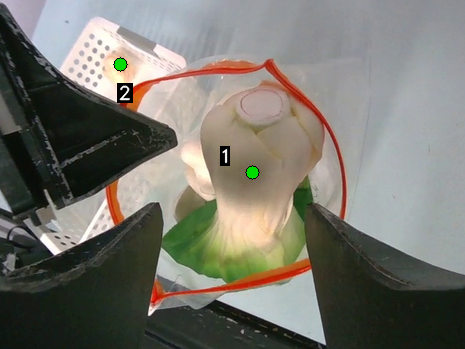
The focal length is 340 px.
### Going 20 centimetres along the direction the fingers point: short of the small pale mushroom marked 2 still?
Yes.

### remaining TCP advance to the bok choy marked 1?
3.2 centimetres.

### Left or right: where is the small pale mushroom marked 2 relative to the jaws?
Left.

